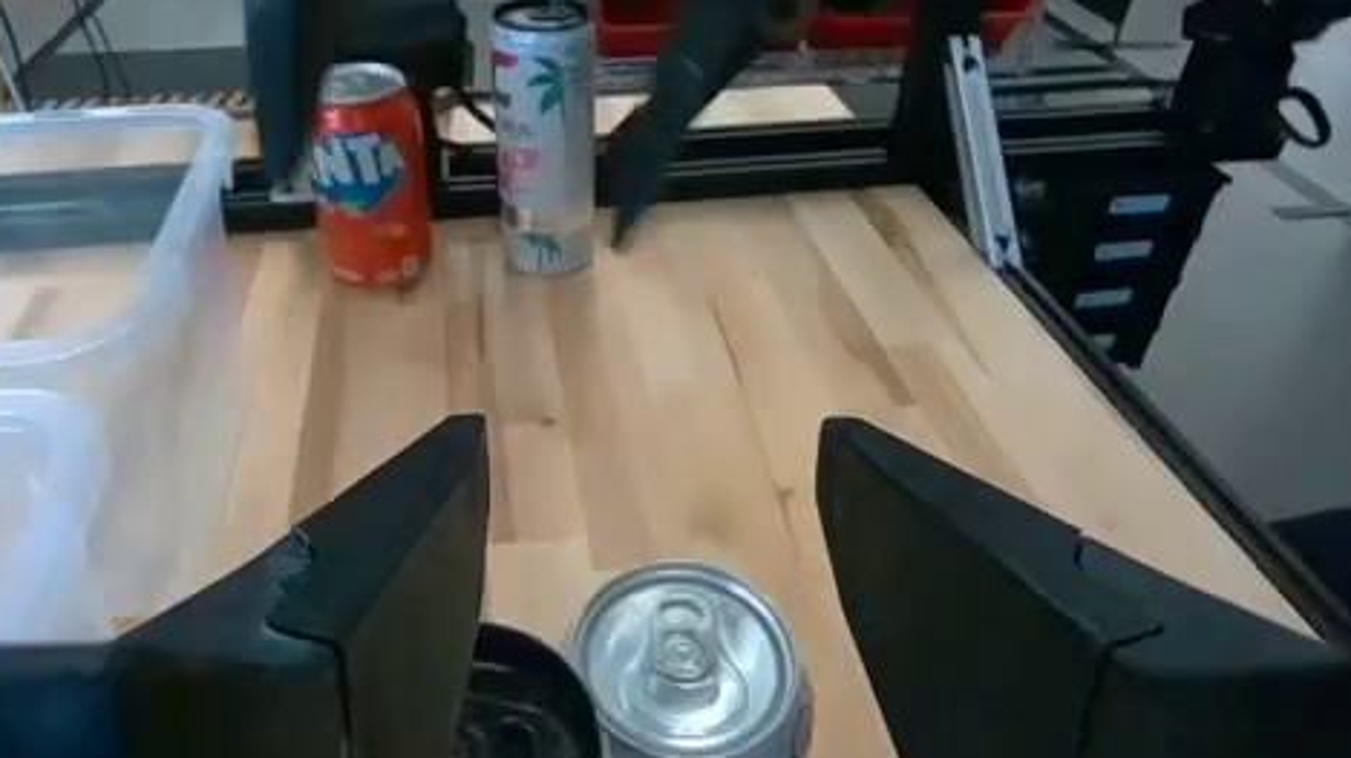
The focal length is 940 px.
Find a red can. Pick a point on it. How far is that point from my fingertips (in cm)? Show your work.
Where the fingertips would meet: pixel (659, 454), depth ≈ 11.0 cm
Red can: pixel (370, 180), depth ≈ 51.3 cm
Forward = object depth − fingertip depth = 51.3 − 11.0 = 40.3 cm
Right of the fingertips ≈ -12.1 cm
Down from the fingertips ≈ -8.0 cm
Distance = √(forward² + right² + down²) = √(40.3² + (-12.1)² + (-8.0)²) = 42.8 cm
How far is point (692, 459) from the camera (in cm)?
44.2
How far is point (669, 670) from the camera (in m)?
0.22
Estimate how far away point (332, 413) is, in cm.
47.2
